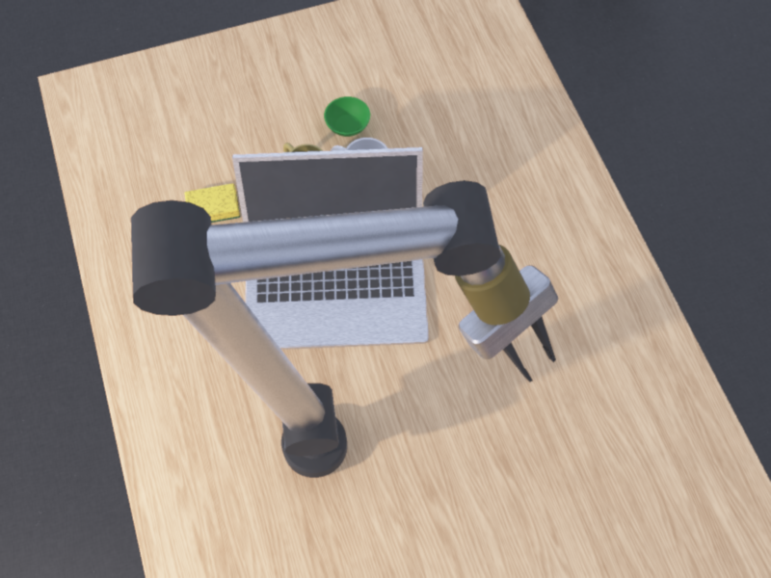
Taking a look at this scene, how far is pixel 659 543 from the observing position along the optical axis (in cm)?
141.4

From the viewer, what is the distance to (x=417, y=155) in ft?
4.961

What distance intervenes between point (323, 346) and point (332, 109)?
18.53 inches

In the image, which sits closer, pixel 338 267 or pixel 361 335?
pixel 338 267

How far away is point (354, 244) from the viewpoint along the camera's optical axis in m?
0.982

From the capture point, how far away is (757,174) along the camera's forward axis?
8.331ft

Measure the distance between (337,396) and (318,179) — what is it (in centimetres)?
35.2

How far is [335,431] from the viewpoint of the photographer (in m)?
1.347

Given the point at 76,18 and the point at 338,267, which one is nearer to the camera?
the point at 338,267

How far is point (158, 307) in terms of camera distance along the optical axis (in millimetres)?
896

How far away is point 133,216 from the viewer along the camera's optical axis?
0.898 meters

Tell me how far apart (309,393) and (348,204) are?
1.397 feet

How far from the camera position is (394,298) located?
1.584 m

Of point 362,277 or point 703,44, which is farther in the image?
point 703,44

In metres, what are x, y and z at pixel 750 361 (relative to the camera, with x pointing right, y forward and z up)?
(0.884, 2.300, -0.176)

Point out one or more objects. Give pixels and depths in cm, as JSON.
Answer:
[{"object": "bowl", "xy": [347, 116], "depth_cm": 176.1}, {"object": "sponge", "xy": [216, 201], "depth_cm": 165.1}]

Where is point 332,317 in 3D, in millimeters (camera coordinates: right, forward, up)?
(-87, 1569, -47)

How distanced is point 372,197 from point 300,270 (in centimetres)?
62.8
